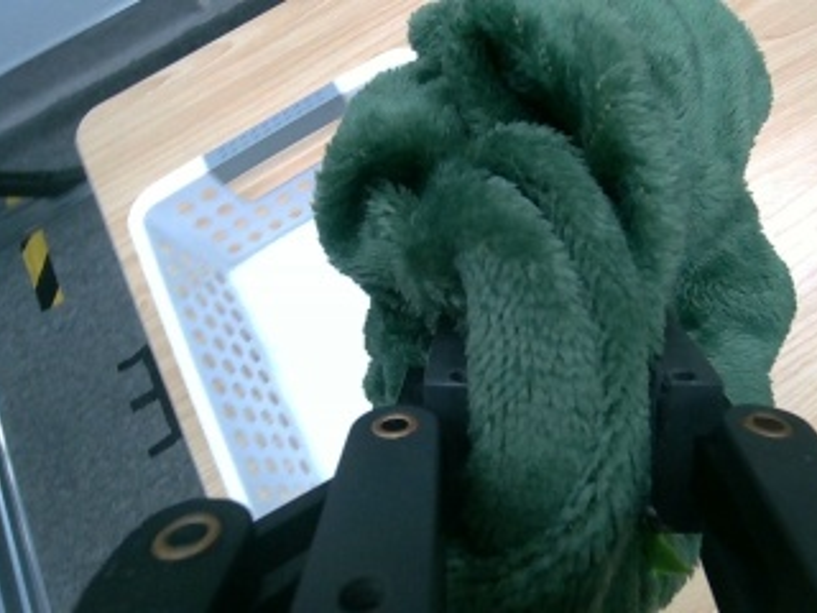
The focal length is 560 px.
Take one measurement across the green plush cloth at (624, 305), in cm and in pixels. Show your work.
Real size: about 7.9 cm
Endpoints: (374, 305), (792, 305)
Size in pixels = 792 - 374 = 418 px
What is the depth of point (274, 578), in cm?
6.3
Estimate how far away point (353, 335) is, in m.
0.319
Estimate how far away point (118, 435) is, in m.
0.954
